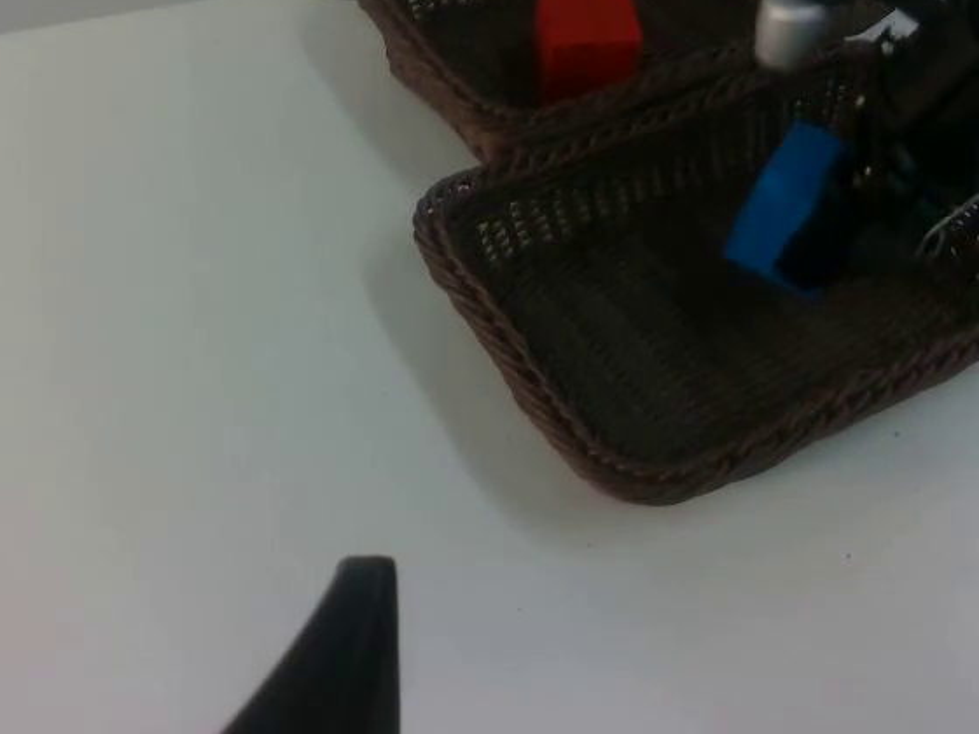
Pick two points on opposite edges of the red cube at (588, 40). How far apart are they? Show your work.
Physical span ≈ 5.5 cm
Edge pixels: (537, 44), (641, 36)
Apparent span = sqrt((641 - 537)^2 + (44 - 36)^2) = 104 px
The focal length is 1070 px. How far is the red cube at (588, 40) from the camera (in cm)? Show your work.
Distance = focal length * physical span / apparent span = 1070 * 5.5 / 104 = 56.6 cm
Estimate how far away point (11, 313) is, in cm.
53.5
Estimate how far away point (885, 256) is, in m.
0.46
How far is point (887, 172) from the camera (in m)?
0.44
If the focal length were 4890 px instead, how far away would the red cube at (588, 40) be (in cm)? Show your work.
Distance = focal length * physical span / apparent span = 4890 * 5.5 / 104 = 258.6 cm
